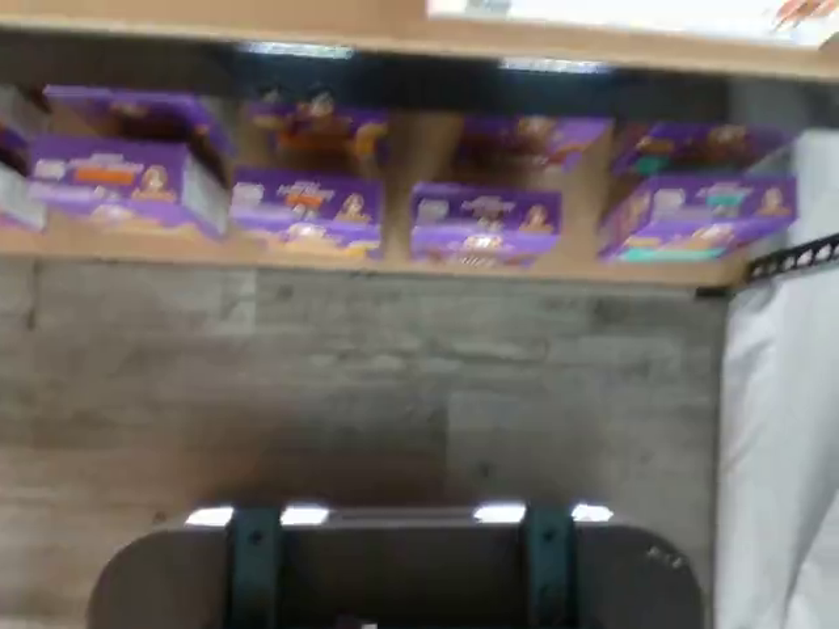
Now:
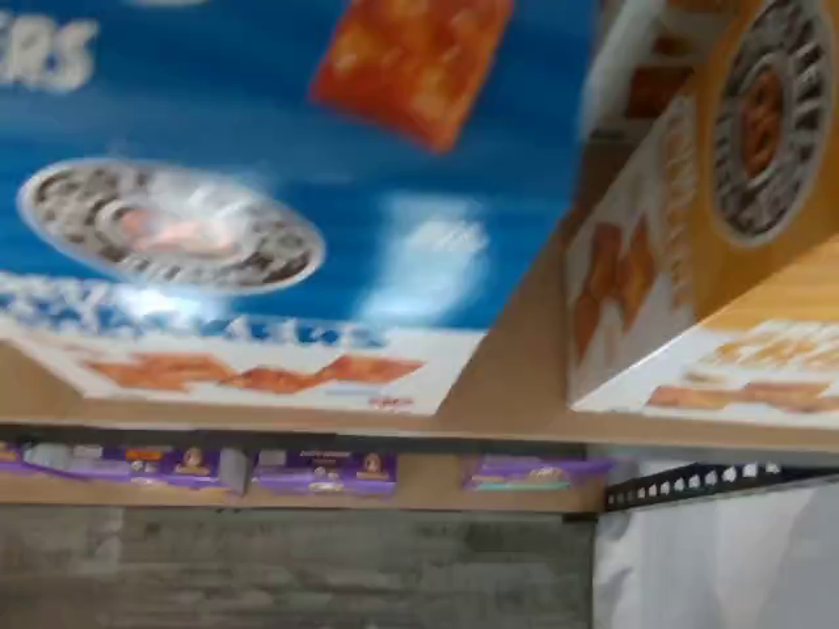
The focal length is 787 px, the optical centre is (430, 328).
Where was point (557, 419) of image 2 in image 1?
out of view
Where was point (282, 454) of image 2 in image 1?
[444, 204]
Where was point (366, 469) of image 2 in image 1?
[529, 222]
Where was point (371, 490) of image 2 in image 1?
[529, 247]
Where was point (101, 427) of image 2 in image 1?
[428, 60]
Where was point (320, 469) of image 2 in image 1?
[483, 220]
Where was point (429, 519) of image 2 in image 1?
[557, 293]
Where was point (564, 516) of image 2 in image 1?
[698, 291]
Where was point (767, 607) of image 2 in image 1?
out of view
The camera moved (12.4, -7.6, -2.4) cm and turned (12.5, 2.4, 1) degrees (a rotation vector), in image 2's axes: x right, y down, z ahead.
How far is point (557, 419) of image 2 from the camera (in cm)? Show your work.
In image 1: out of view, so can't triangulate
Estimated depth ~ 33.7 cm
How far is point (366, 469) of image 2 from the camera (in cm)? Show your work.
In image 1: (529, 222)
Lens distortion: small
Without the rotation = (529, 222) rotated by (-12.5, -2.4, -1) degrees = (495, 393)
Parallax in x = 495 - 366 = 129 px
Pixels from centre = 495 - 430 = 65 px
Depth = (focal length * move right - pixels from centre * move ahead) / parallax = (787 * 12.4 - 65 * (-2.4)) / 129 = (9758.8 - (-156)) / 129 = 9914.8 / 129 = 76.9 cm
